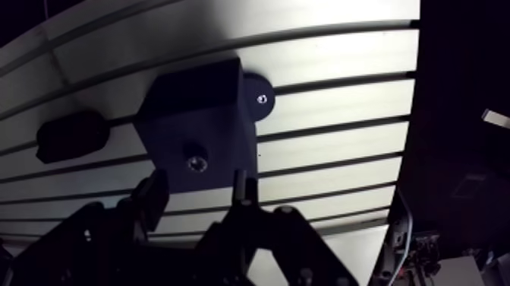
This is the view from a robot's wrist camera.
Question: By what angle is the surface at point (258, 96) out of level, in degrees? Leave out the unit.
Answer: 17

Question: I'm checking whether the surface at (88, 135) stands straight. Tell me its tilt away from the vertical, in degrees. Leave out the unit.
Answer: 77

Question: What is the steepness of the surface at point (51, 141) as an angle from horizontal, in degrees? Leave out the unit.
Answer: 32

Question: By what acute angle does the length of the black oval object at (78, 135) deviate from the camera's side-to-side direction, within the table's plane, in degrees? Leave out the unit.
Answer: 9

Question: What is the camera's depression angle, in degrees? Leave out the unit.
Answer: 50

